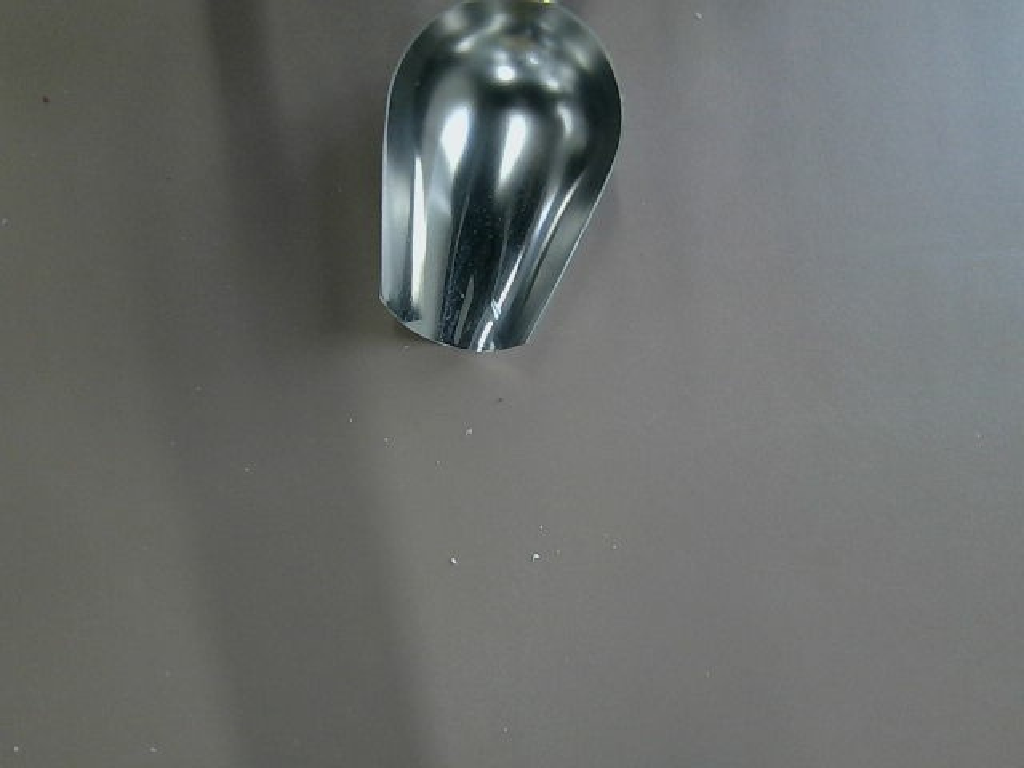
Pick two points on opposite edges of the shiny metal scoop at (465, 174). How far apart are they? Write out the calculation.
Actual size ≈ 9.5 cm
Edge pixels: (383, 172), (608, 178)
Size in the image = √((608 - 383)² + (178 - 172)²) = 225 px
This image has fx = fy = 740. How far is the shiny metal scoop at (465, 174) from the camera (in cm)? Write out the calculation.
Depth = focal length × actual size / size in the image = 740 × 9.5 / 225 = 31.2 cm
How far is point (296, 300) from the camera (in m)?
0.34
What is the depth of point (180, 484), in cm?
34.7
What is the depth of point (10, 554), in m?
0.35
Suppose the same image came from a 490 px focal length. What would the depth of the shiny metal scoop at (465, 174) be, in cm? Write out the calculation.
Depth = focal length × actual size / size in the image = 490 × 9.5 / 225 = 20.7 cm
